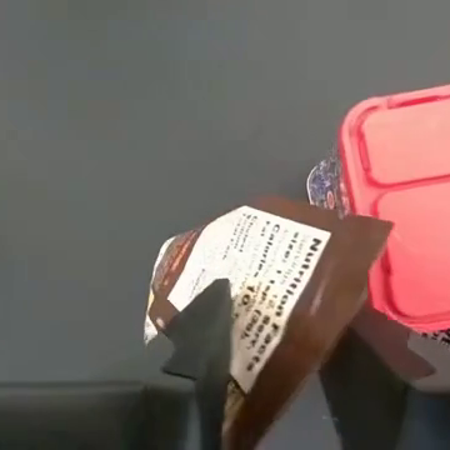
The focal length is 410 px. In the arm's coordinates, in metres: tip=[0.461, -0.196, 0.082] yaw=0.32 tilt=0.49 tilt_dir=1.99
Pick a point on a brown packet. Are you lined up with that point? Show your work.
Brown packet: pixel (293, 254)
Spot straight below the gripper: (267, 295)
Offset right in the image ≈ 0.005 m
Offset up in the image ≈ 0.010 m
Image right, in the arm's axes = (cos(yaw), sin(yaw)) = (cos(0.32), sin(0.32)) = (0.949, 0.315)
Image up, in the arm's axes = (-sin(yaw), cos(yaw)) = (-0.315, 0.949)
Move = offset right × image right + offset up × image up = 0.005 × (0.949, 0.315) + 0.010 × (-0.315, 0.949) = (0.002, 0.011) m
New position = tip + move = (0.461, -0.196) + (0.002, 0.011) = (0.463, -0.185) m
Length of the move = √(0.002² + 0.011²) = 0.011 m
Lined up (within 0.02 m)? 0.011 < 0.02, so yes
